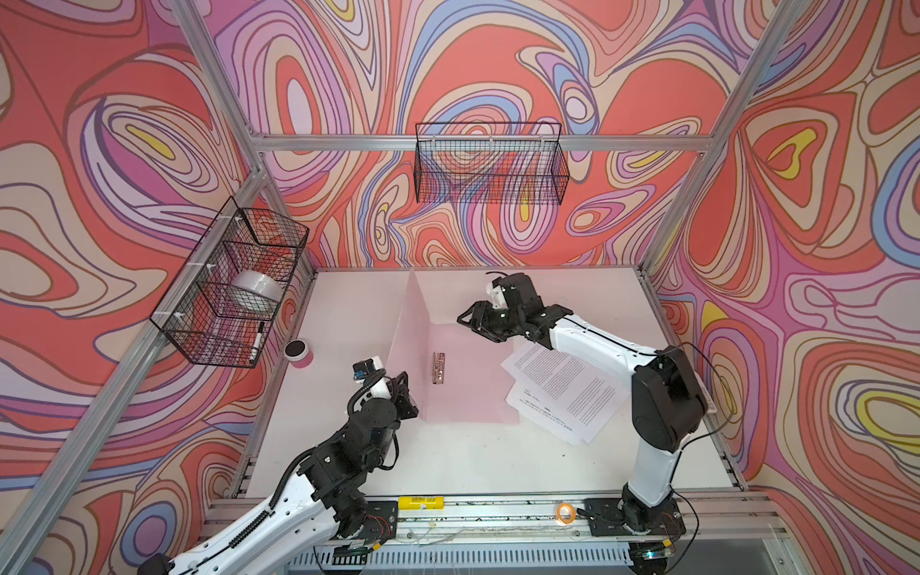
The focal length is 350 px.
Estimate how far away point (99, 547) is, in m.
0.529
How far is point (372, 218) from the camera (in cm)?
112.8
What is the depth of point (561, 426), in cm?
87.9
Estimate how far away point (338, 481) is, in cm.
52.9
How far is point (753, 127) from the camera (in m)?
0.837
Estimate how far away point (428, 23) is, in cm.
76.0
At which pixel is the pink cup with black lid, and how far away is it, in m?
(296, 351), 0.950 m
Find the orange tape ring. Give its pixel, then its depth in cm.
(566, 513), 75.8 cm
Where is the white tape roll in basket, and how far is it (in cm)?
(260, 284), 73.9 cm
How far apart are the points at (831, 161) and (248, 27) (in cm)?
118.2
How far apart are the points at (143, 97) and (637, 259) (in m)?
1.378
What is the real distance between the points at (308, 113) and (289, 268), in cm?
40.2
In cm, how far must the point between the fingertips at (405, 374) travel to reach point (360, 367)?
14.4
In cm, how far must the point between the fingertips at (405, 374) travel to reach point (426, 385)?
20.1
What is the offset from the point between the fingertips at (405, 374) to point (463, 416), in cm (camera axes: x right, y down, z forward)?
12.8, 13.2, 12.3
